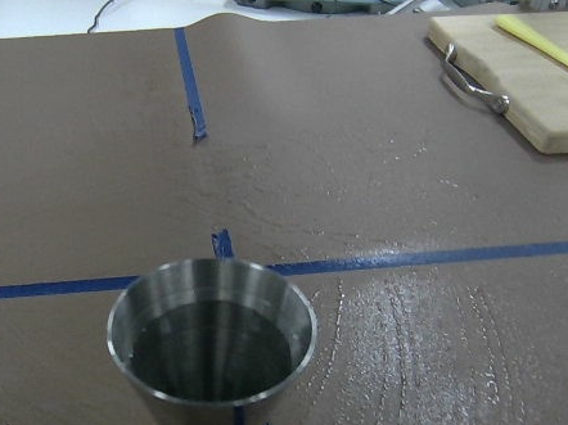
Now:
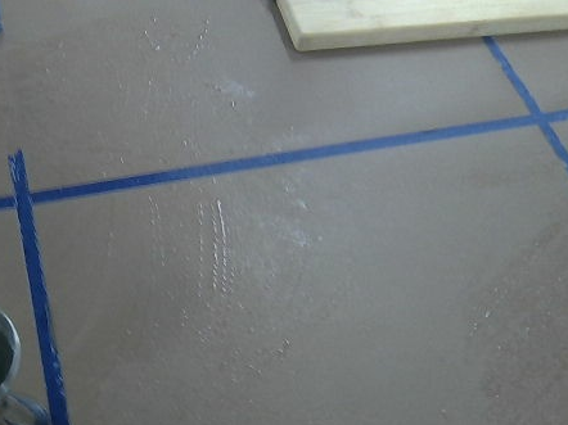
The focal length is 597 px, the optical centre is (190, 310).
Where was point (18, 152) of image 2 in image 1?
[223, 231]
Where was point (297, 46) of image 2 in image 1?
[542, 149]
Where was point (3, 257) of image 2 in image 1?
hidden
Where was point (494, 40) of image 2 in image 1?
out of view
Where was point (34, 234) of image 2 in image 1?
hidden
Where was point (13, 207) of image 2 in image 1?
hidden
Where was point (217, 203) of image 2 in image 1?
[476, 287]
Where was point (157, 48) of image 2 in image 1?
[374, 150]
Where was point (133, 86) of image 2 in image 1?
[351, 180]
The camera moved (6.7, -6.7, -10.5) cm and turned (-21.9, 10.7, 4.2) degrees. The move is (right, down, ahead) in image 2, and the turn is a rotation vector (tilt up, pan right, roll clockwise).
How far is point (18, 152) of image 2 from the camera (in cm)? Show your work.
Same point in image 1: (223, 231)
Lens distortion: small
Corrected for the turn = (223, 231) rotated by (21.9, -10.7, -4.2) degrees = (90, -28)
Shift in y = -28 − 152 = -180 px
Pixels from centre = -28 − 310 = -338 px
Depth = (focal length × move down − pixels from centre × move ahead) / shift = (597 × (-6.7) − (-338) × (-10.5)) / (-180) = (-3999.9 − 3549) / (-180) = -7548.9 / (-180) = 41.9 cm
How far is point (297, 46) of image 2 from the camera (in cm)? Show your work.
Same point in image 1: (542, 149)
Lens distortion: small
Corrected for the turn = (542, 149) rotated by (21.9, -10.7, -4.2) degrees = (436, -135)
Shift in y = -135 − 46 = -181 px
Pixels from centre = -135 − 310 = -445 px
Depth = (focal length × move down − pixels from centre × move ahead) / shift = (597 × (-6.7) − (-445) × (-10.5)) / (-181) = (-3999.9 − 4672.5) / (-181) = -8672.4 / (-181) = 47.9 cm
